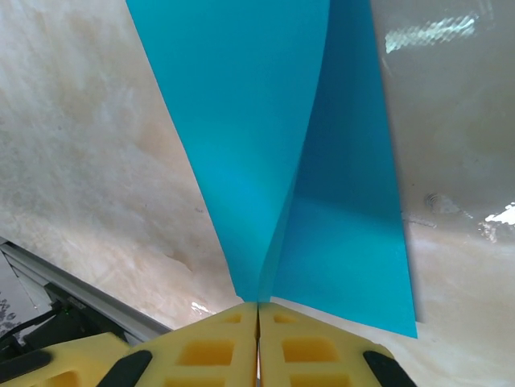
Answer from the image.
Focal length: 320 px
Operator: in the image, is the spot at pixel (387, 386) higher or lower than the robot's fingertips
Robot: Lower.
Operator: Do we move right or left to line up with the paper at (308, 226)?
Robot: Right.
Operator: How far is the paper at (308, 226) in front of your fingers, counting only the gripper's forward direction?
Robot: 1.7 in.
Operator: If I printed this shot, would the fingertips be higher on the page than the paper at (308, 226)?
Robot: No.
